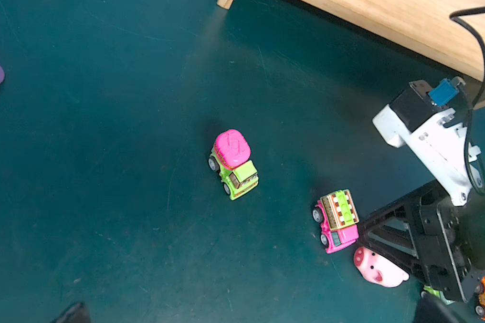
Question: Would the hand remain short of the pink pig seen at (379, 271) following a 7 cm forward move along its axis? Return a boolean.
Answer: true

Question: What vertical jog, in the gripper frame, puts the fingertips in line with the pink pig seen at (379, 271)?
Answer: down by 15.2 cm

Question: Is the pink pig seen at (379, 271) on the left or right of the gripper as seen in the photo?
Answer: right

